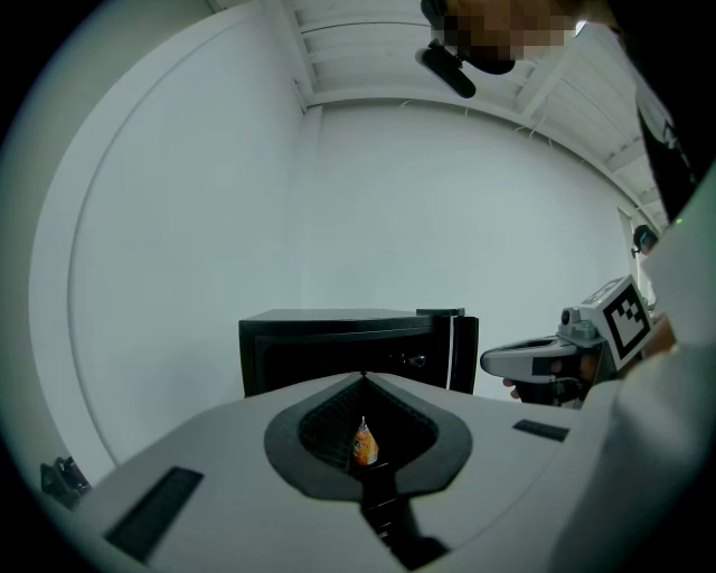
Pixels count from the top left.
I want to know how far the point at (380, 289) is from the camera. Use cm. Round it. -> 97
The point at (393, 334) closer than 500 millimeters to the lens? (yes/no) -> yes
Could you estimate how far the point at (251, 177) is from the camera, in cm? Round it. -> 64
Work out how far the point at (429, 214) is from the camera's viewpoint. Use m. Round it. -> 0.97
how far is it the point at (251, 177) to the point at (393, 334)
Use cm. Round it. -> 90
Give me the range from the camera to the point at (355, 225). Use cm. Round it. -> 100
